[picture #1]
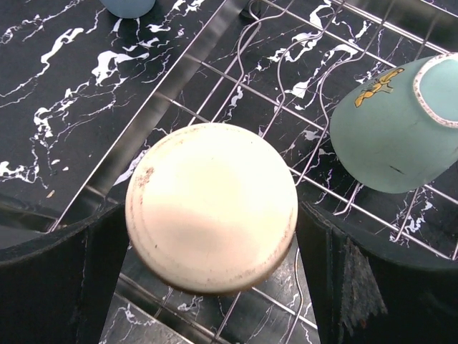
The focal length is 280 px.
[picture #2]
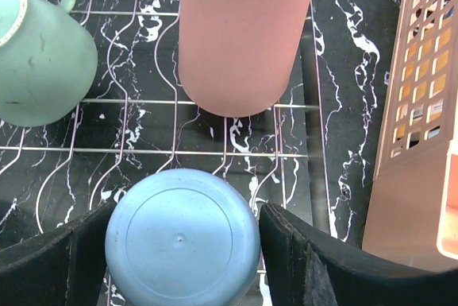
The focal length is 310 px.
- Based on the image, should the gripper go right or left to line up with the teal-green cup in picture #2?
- Left
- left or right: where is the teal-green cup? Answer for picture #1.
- Right
